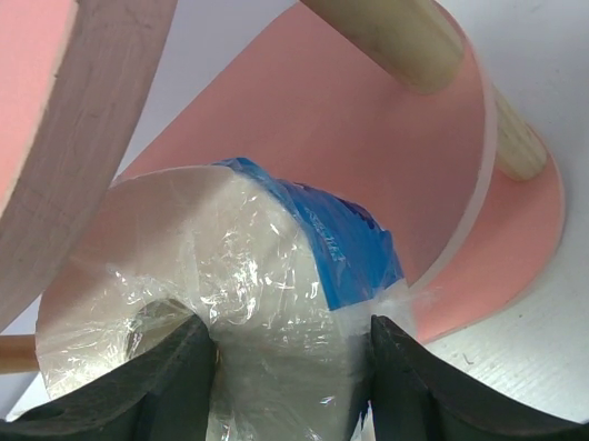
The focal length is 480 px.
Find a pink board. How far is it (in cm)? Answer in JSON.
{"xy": [302, 108], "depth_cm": 25.7}
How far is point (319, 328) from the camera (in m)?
0.123
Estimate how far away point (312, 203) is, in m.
0.134
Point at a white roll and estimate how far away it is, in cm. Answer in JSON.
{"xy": [201, 237], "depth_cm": 13.2}
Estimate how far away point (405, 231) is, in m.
0.216
